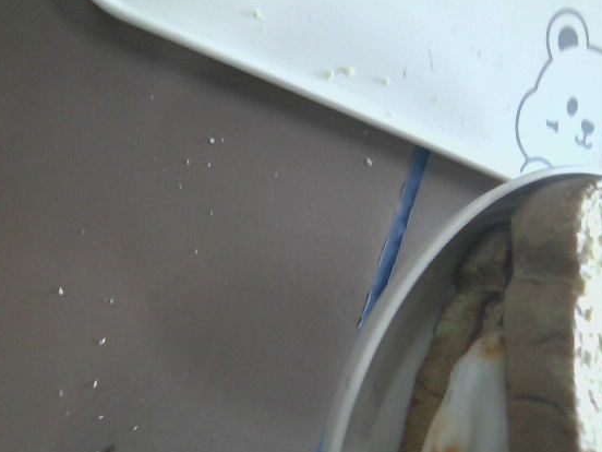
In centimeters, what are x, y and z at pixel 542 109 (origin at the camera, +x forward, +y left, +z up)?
(30.5, -14.2, 6.9)

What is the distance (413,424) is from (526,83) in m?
0.216

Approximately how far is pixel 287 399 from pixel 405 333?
0.344ft

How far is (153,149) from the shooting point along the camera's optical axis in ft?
0.714

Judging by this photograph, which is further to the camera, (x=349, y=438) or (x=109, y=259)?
(x=109, y=259)

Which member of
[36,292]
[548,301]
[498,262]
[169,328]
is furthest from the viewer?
[169,328]

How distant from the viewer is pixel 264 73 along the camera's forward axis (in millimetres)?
228

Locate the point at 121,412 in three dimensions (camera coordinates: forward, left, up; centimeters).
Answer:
(22.3, 8.0, -8.3)

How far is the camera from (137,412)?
22.6cm

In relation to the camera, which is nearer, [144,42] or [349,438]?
[349,438]

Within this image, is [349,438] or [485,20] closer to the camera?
[349,438]

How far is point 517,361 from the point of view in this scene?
0.149 m

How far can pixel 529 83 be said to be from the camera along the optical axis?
0.981ft

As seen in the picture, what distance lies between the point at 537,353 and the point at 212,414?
15.4cm

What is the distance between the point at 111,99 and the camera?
209mm

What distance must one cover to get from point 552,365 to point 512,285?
0.026 m

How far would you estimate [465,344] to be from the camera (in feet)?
0.552

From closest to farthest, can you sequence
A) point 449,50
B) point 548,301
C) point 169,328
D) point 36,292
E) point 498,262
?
point 548,301 → point 498,262 → point 36,292 → point 169,328 → point 449,50

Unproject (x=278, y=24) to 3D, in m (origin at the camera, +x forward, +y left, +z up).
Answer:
(0.233, 0.010, 0.092)

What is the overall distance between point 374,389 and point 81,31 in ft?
0.582

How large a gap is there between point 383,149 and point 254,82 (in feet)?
0.248

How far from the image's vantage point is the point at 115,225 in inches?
8.44

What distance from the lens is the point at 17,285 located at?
0.660 ft
